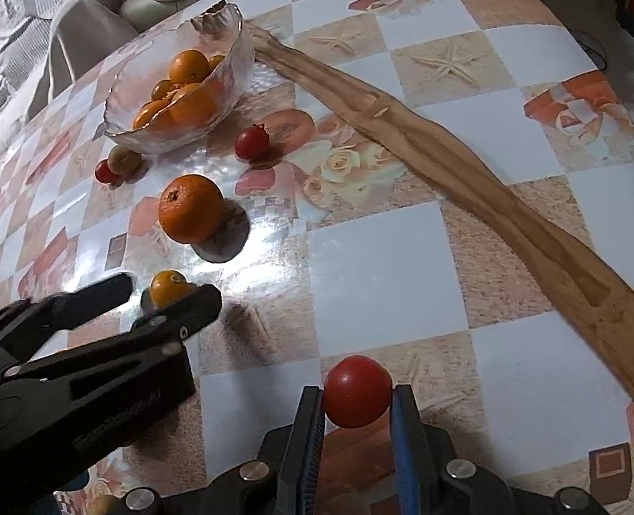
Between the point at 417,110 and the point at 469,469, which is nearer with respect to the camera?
the point at 469,469

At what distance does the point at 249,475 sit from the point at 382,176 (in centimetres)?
15.2

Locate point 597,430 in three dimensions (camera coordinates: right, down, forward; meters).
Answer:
(0.110, 0.066, 0.107)

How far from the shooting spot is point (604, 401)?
11.1 cm

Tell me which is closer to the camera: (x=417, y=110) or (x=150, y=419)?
(x=150, y=419)

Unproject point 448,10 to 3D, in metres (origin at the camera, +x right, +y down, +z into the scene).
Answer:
(0.089, -0.186, 0.224)

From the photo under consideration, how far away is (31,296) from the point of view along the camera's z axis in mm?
274

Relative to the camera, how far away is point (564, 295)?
12.3 centimetres

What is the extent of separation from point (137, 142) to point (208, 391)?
0.532 feet

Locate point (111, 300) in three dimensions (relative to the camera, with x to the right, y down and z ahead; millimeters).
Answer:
(-115, 20, 189)

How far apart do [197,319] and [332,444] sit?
82 mm

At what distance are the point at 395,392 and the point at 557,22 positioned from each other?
10.52 inches

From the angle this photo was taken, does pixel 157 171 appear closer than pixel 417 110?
No

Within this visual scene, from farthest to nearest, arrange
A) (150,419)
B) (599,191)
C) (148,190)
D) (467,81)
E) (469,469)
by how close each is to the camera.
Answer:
(148,190), (467,81), (599,191), (150,419), (469,469)

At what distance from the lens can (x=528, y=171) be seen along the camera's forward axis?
0.523 feet

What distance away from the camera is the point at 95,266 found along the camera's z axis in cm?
24.6

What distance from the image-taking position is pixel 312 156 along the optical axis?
0.208 metres

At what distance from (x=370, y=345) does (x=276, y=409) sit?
0.052 meters

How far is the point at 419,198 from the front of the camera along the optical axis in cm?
17.5

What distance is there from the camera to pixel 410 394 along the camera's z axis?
0.349ft

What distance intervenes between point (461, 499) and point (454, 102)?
194 mm

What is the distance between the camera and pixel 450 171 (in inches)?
6.37

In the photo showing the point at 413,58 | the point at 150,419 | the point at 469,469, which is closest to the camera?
the point at 469,469
